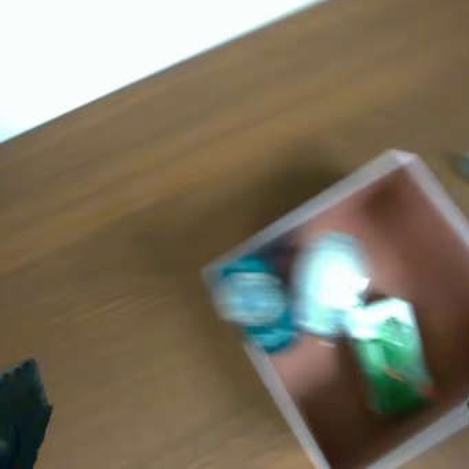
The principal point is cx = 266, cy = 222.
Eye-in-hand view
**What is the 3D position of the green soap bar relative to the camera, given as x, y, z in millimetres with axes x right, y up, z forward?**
(104, -91, 402)

